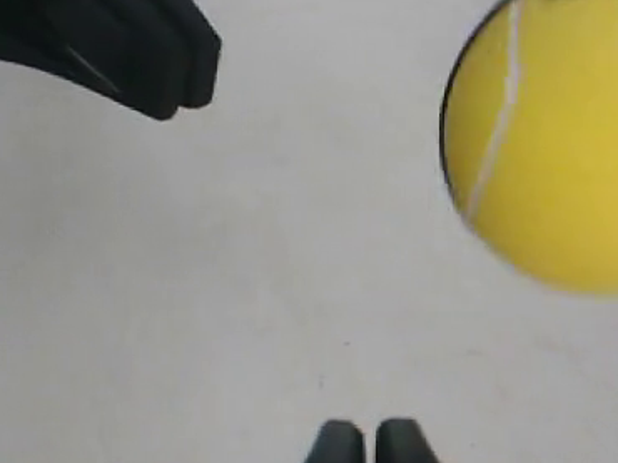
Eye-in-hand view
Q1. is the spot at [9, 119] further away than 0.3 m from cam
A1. yes

